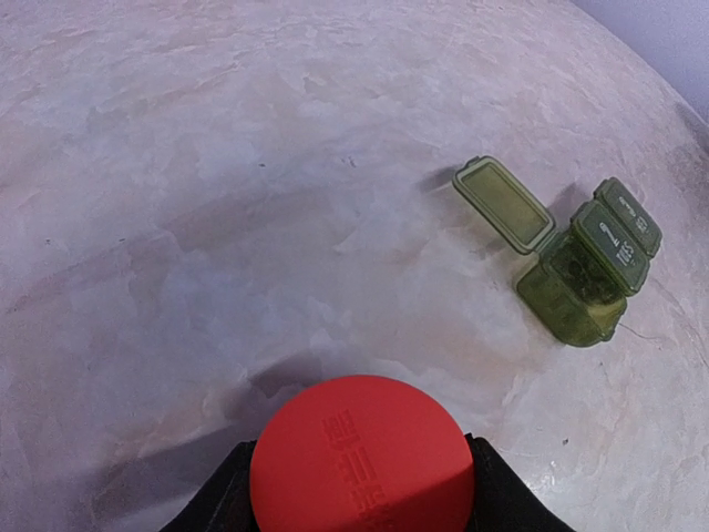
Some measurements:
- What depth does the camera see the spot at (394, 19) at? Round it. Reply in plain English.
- 0.24 m or so.
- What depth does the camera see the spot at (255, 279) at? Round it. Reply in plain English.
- 0.13 m or so.
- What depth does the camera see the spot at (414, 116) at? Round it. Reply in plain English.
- 0.18 m or so.
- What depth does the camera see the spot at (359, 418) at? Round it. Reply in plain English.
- 0.08 m or so.
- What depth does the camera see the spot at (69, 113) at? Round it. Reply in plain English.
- 0.15 m or so.
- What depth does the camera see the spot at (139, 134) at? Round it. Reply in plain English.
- 0.15 m or so.
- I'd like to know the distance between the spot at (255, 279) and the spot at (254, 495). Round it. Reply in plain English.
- Just about 0.07 m.
